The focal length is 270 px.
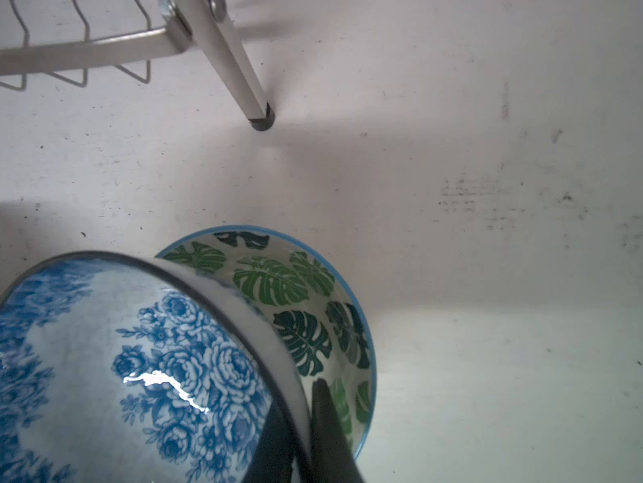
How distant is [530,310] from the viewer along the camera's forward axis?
0.546 ft

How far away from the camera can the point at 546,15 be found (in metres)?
0.166

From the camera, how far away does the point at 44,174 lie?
0.579ft

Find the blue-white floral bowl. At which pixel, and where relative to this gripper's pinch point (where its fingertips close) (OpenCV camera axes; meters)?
(117, 363), offset (-0.080, 0.000, 0.017)

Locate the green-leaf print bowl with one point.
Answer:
[284, 284]

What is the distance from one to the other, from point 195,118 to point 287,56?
0.070 meters

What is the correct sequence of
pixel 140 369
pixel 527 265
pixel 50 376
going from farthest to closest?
pixel 527 265 → pixel 140 369 → pixel 50 376

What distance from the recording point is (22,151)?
177mm

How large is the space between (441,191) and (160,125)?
18.5 centimetres

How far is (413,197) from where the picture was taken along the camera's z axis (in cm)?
16.8

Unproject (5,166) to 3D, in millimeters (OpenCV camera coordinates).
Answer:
(-227, -50, 178)

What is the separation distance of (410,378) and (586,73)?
0.638 ft

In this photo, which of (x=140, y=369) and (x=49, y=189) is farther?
(x=49, y=189)

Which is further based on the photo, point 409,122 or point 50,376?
point 409,122

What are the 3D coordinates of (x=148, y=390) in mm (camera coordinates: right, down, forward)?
(-78, 62, 117)

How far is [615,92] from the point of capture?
0.165 meters

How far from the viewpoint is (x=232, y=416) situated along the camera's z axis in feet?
0.393

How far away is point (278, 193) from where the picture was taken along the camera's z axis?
0.170 metres
